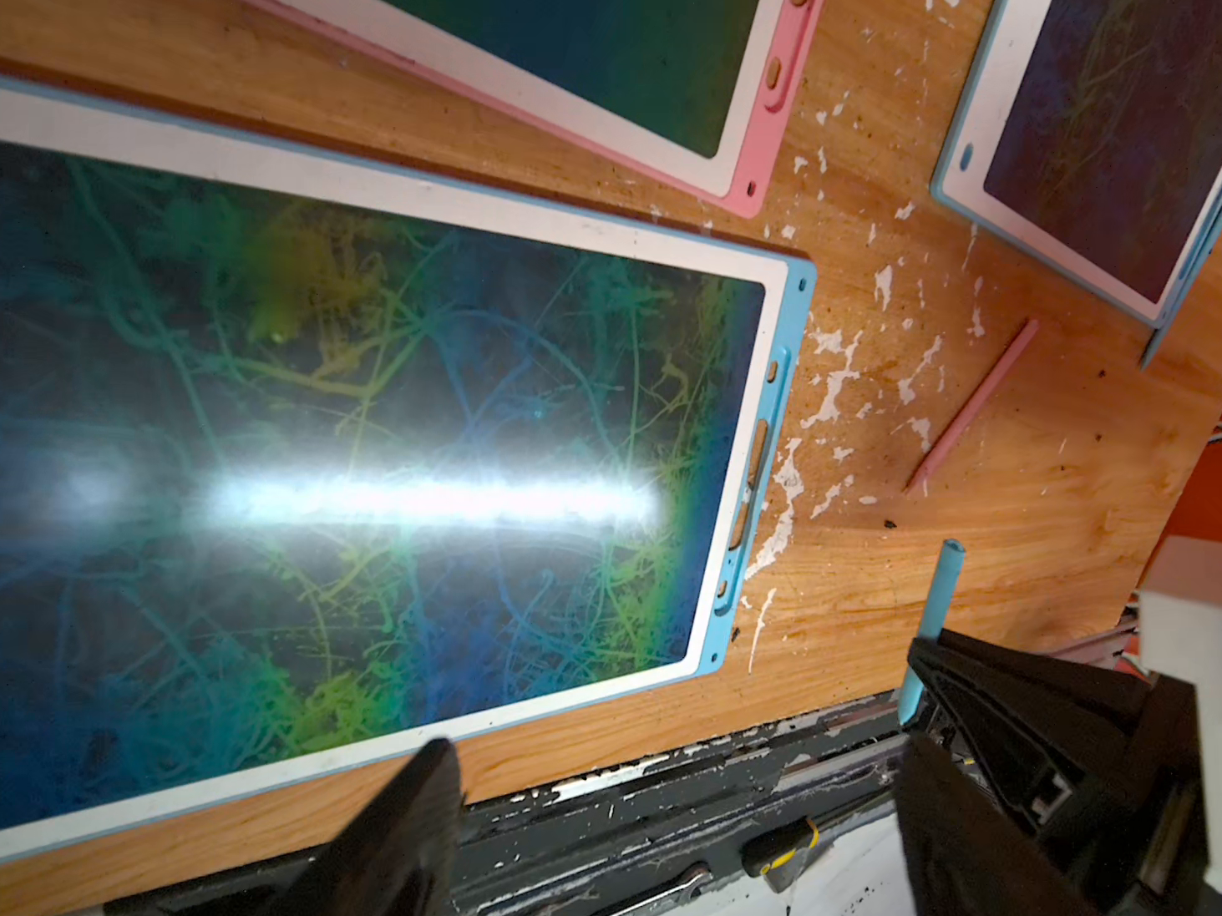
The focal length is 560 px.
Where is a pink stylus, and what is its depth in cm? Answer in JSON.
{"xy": [971, 405], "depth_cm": 31.8}
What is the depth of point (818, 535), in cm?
29.5
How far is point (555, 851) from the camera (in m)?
0.28
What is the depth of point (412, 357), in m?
0.17
